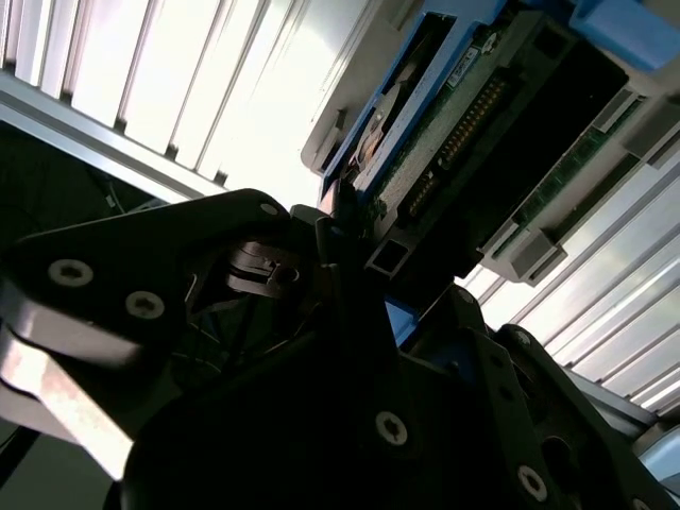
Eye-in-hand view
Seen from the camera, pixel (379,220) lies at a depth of 12.3cm.
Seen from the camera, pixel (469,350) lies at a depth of 9.9cm.
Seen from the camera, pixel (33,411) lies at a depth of 7.4cm.
